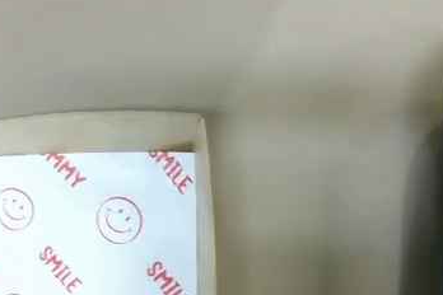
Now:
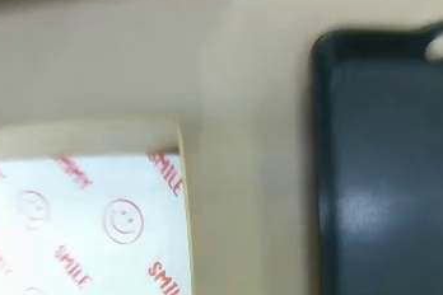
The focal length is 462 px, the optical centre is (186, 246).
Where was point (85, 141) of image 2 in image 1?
moved
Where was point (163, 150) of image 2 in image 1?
moved
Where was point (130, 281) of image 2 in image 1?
moved
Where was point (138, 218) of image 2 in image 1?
moved
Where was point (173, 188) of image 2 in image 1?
moved
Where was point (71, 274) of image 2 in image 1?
moved
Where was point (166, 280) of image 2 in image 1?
moved
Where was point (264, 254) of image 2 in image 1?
out of view
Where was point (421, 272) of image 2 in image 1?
out of view
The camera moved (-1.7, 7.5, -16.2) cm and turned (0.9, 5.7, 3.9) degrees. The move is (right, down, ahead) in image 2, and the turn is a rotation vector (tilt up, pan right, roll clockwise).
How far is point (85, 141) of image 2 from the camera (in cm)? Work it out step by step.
Match in image 1: it moved, so can't triangulate
Estimated depth: about 17.0 cm
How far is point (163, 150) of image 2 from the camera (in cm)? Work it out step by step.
Match in image 1: it moved, so can't triangulate
Estimated depth: about 16.4 cm
